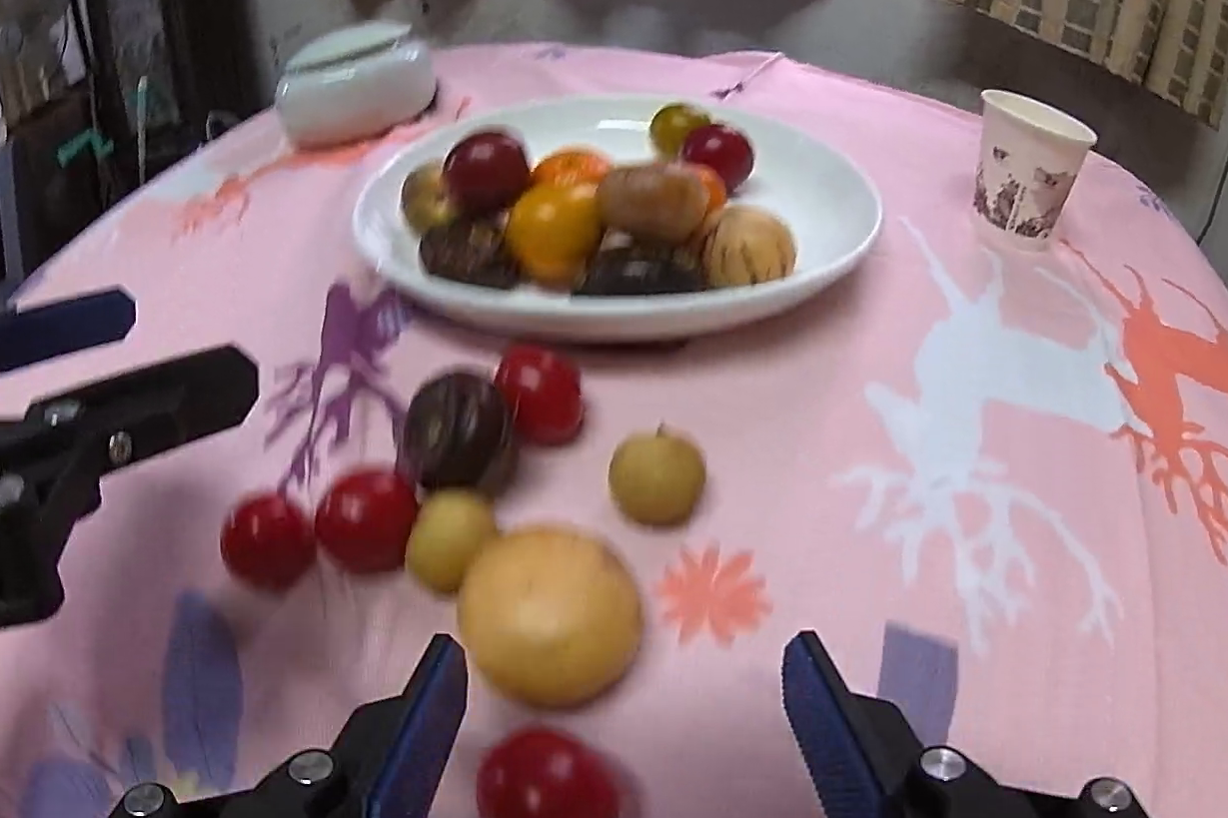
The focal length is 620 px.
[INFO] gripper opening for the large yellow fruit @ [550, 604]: 0.044 meters
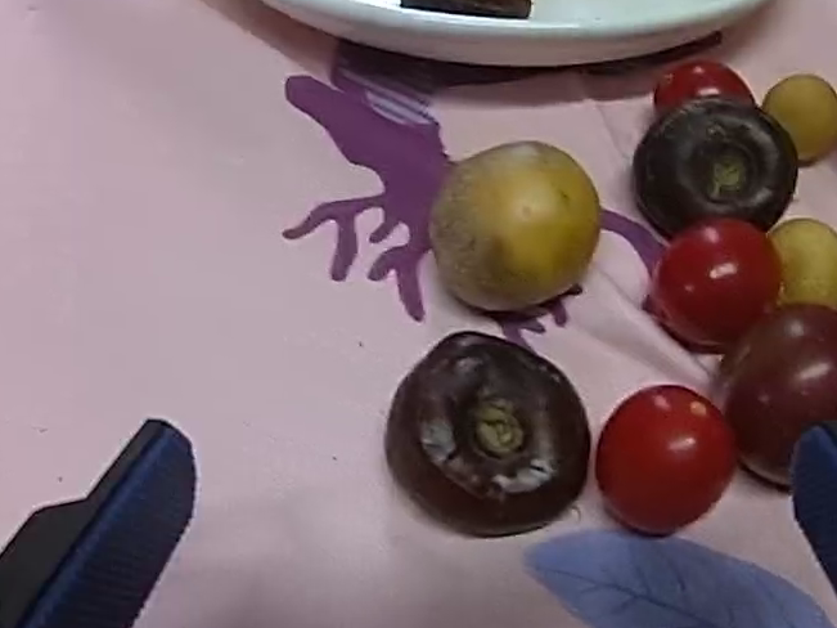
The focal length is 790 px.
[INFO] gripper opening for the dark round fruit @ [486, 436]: 0.041 meters
